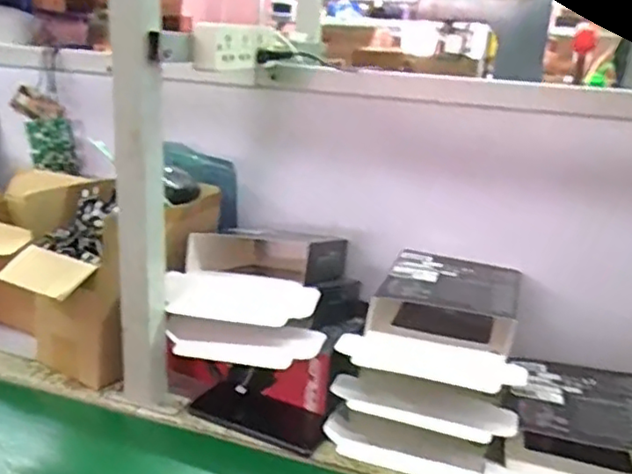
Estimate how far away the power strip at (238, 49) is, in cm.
80.8
